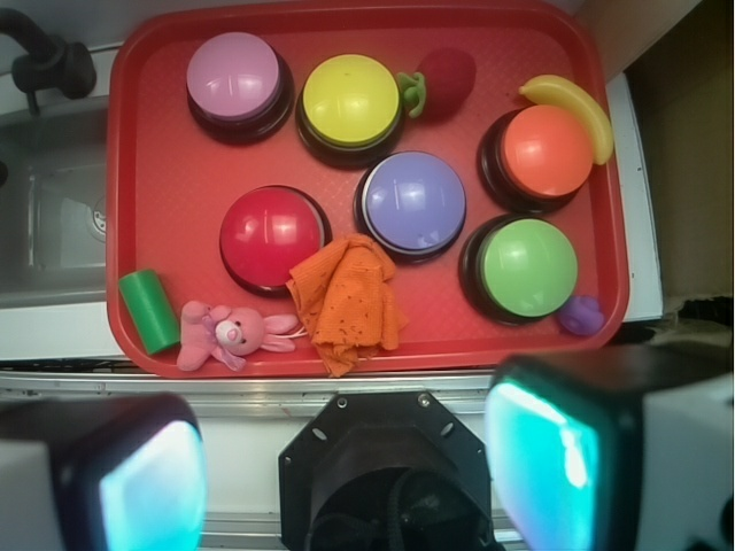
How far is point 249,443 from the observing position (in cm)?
28.9

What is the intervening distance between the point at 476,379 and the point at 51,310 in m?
0.352

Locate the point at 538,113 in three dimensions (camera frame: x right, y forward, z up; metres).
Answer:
(0.141, 0.274, 0.126)

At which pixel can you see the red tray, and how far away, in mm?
[155, 219], 303 mm

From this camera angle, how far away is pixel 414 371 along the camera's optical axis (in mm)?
291

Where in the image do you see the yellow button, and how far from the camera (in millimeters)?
[348, 102], 274 millimeters

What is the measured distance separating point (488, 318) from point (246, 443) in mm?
213

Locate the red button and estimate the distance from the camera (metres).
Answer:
[270,233], 0.272 metres

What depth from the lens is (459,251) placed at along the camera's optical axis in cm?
30.1

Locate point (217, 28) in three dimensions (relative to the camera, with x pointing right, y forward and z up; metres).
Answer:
(-0.113, 0.311, 0.218)

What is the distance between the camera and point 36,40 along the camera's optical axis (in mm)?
267

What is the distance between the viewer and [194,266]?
30.0cm

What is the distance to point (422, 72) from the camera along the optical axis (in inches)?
10.65

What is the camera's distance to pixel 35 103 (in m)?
0.314

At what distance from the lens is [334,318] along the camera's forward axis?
26.3 centimetres

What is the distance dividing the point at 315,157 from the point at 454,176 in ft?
0.365

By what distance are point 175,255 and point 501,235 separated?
252 mm
